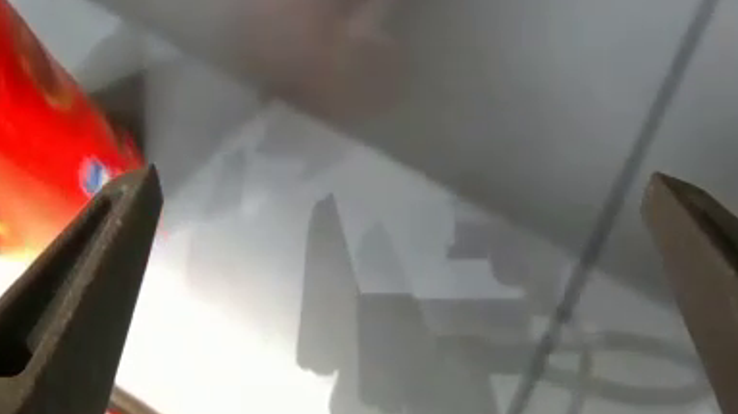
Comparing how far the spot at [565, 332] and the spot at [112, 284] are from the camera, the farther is the spot at [565, 332].
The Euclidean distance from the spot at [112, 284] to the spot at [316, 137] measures 0.18 m.
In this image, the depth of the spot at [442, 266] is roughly 0.25 m.
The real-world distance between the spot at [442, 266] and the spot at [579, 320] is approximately 0.06 m.
